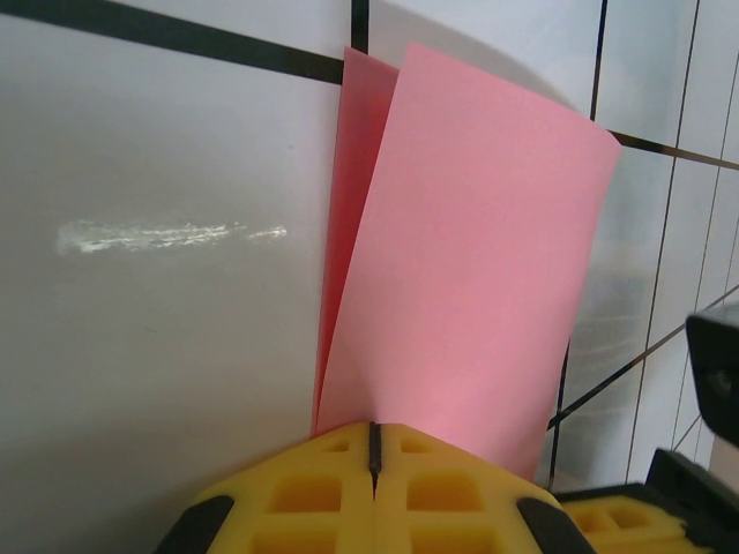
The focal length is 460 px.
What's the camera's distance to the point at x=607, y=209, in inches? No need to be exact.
7 in.
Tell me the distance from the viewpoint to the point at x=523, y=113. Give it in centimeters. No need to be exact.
11 cm.
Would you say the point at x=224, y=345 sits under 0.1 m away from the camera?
Yes.
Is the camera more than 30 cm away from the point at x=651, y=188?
No.
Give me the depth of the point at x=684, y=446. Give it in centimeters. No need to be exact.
35 cm.
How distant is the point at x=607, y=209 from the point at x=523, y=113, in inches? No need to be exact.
3 in.
